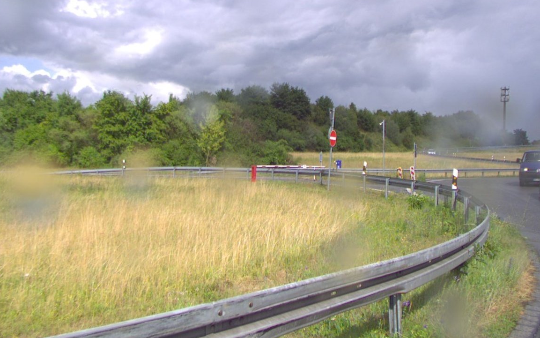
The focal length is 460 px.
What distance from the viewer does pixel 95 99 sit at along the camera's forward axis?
174ft

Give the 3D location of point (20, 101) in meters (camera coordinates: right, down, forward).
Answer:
(-35.26, -9.15, 64.26)

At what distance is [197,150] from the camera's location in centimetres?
5080

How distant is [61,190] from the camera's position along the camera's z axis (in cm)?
2546

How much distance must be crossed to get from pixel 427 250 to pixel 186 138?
147 ft

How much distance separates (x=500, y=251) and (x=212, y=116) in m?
42.2

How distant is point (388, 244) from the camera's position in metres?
9.25

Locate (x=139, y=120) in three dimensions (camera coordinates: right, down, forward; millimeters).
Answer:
(-14618, -5244, 51417)

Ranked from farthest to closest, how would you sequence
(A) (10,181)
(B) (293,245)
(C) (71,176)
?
(C) (71,176)
(A) (10,181)
(B) (293,245)

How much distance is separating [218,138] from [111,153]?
12.2 meters

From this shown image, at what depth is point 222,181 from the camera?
25639 millimetres

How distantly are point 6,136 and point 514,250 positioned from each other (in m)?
58.4

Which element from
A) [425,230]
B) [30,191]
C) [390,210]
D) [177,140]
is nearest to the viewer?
[425,230]

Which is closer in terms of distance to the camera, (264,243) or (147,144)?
(264,243)

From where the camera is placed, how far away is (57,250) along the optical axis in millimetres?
8205

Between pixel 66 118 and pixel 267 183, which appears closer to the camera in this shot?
pixel 267 183

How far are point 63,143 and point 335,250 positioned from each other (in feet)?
159

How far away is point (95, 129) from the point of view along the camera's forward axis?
51055mm

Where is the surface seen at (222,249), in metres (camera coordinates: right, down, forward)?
(-0.90, 1.47, 8.81)

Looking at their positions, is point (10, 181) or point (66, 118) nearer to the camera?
point (10, 181)

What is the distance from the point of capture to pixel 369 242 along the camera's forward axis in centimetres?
916

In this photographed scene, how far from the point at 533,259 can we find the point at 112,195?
737 inches

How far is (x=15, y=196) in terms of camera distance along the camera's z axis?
848 inches
